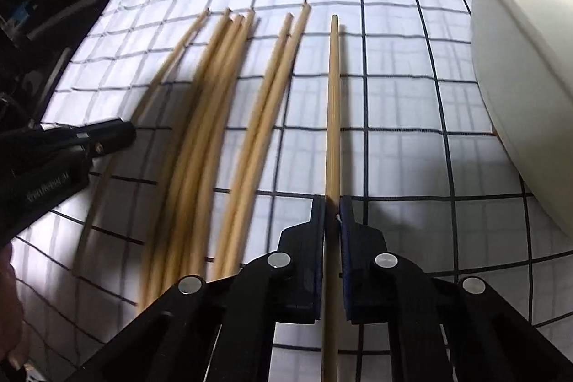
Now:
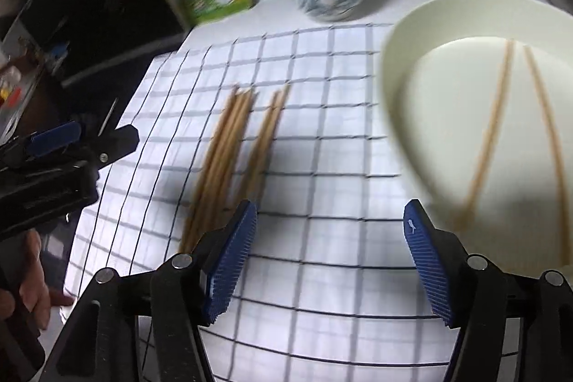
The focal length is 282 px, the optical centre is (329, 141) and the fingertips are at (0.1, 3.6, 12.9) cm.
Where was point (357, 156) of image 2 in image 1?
[426, 104]
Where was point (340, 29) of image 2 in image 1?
out of view
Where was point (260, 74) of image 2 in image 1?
out of view
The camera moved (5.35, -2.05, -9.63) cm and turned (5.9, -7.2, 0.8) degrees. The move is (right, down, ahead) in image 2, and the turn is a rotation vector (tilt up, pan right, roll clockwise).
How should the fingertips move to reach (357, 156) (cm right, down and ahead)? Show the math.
Same point in image 1: (426, 104)
Lens distortion: small
Corrected for the turn = (426, 104) rotated by (-5.9, 7.2, -0.8) degrees = (466, 130)
Disparity in x = 466 - 357 = 109 px
Pixels from centre = 466 - 329 = 137 px
Depth = (focal length * move right - pixels from centre * move ahead) / disparity = (282 * 5.35 - 137 * (-9.63)) / 109 = (1508.7 - (-1319.31)) / 109 = 2828.01 / 109 = 25.9 cm
Right of the camera = (x - centre x) * depth / focal length = (357 - 329) * 25.9 / 282 = 2.6 cm
Down from the camera = (y - centre y) * depth / focal length = (156 - 141) * 25.9 / 282 = 1.4 cm
From the fingertips = (right, down, depth) - fingertips = (2.6, 1.4, 25.9) - (0.1, 3.6, 12.9) = (2.5, -2.2, 13.0) cm
Between the fingers? no
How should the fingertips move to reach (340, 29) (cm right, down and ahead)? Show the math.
Same point in image 1: out of view, so can't triangulate
Depth by eye ≈ 33.1 cm
Right of the camera ≈ 1.4 cm
Down from the camera ≈ -13.9 cm
From the fingertips = (right, down, depth) - fingertips = (1.4, -13.9, 33.1) - (0.1, 3.6, 12.9) = (1.3, -17.5, 20.2) cm
Between the fingers? no
